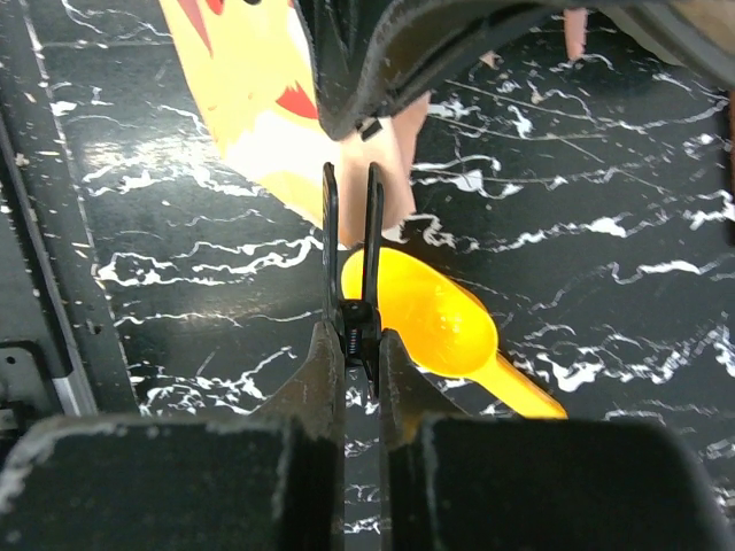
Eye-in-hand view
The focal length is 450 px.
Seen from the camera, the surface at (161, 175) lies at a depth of 28 centimeters.
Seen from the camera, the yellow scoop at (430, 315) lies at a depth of 32 centimeters.
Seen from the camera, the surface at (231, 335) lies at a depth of 33 centimeters.
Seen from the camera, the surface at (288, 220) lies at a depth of 30 centimeters.
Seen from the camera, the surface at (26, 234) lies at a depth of 30 centimeters.
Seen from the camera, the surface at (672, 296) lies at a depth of 35 centimeters.
